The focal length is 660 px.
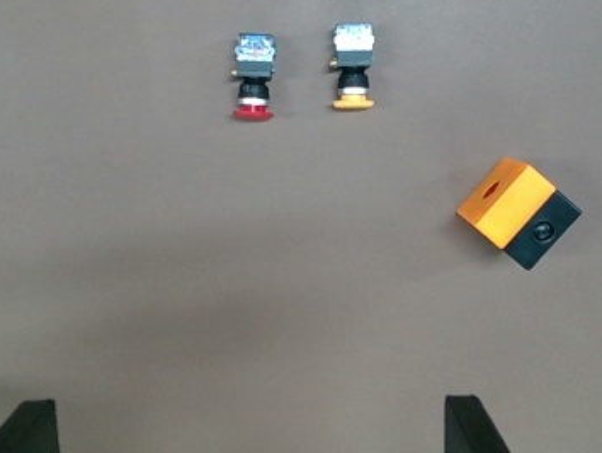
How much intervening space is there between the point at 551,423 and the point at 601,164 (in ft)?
0.884

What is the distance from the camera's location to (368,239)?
2.155 ft

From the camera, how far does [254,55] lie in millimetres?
595

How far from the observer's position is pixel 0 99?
2.077ft

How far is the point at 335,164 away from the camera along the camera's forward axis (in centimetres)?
64.2

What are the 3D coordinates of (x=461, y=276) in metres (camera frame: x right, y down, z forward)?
(0.160, 0.049, 0.664)

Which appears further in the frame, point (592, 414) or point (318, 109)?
point (592, 414)

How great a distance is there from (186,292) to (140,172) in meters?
0.128

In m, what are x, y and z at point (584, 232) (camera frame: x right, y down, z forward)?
(0.280, 0.005, 0.654)

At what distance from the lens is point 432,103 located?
0.629 meters

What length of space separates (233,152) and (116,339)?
227mm

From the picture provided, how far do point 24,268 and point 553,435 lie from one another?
0.567 meters

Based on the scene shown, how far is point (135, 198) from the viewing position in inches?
25.62

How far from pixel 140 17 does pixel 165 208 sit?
0.187m

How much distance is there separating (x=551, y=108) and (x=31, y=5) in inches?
20.17

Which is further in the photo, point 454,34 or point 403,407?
point 403,407

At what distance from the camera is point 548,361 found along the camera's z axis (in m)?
0.681

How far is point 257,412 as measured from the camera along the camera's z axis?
0.694 m

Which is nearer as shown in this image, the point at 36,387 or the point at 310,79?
the point at 310,79

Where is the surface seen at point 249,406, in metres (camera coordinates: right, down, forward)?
(-0.053, 0.183, 0.693)

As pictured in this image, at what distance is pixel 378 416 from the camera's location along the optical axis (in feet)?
2.277
